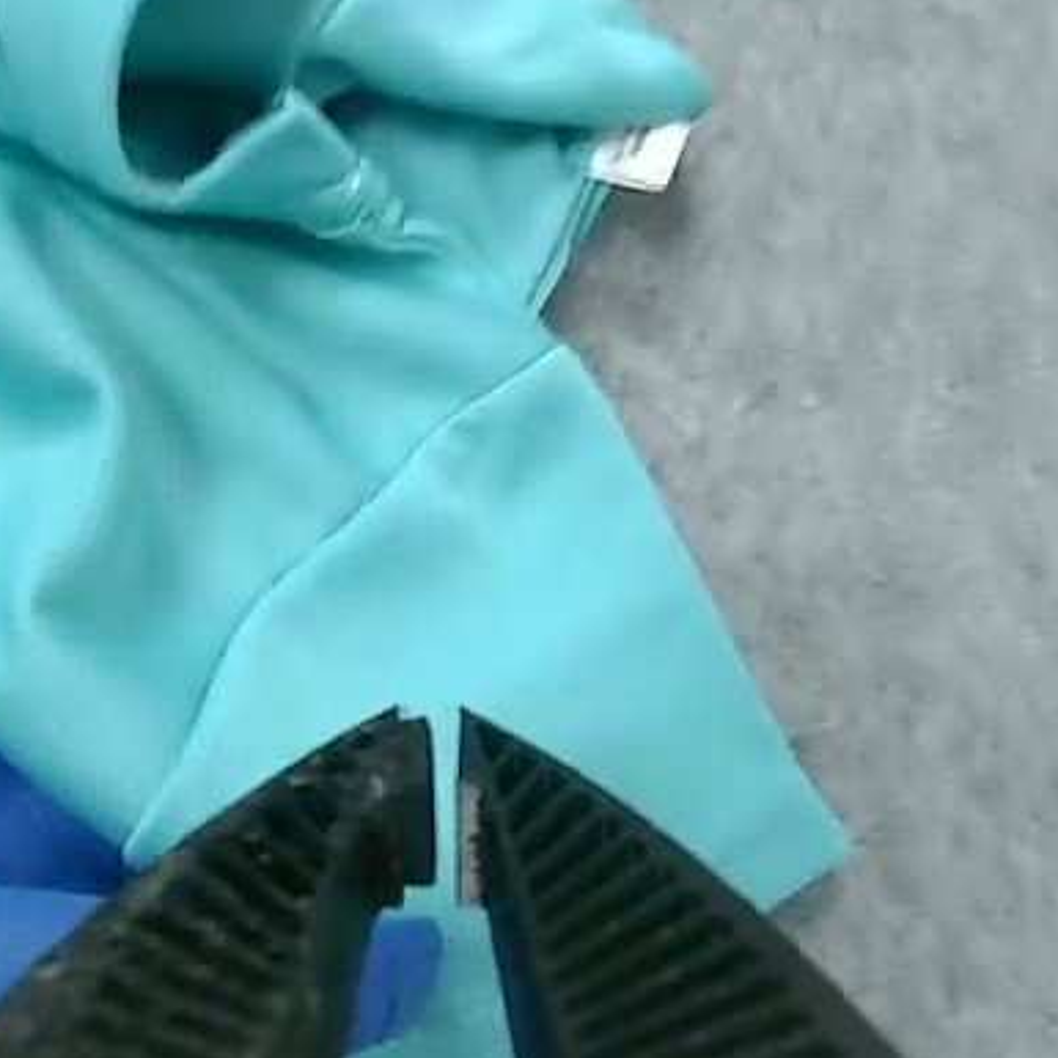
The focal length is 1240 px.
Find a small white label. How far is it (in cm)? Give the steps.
Pixel: (641, 158)
Endpoints: (592, 158), (680, 158)
Size in pixels = 680 - 592 = 88 px
Actual size ≈ 1.6 cm
Distance = focal length × actual size / size in pixels = 1240 × 1.6 / 88 = 22.5 cm
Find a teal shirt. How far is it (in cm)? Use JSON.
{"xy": [105, 273], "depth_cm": 16.8}
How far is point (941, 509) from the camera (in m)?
0.25
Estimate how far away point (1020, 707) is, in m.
0.24
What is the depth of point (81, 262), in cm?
16.5
